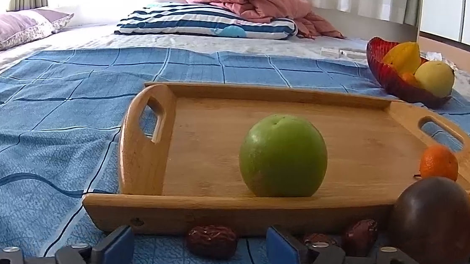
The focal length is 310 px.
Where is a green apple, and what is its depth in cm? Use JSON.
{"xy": [283, 155], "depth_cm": 18.0}
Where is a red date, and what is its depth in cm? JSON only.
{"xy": [211, 241], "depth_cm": 16.2}
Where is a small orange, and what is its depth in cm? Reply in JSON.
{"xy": [438, 163], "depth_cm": 20.7}
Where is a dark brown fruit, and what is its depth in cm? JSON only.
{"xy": [433, 221], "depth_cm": 13.3}
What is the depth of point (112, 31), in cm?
126.2
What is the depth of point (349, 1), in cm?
153.5
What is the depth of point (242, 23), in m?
1.096
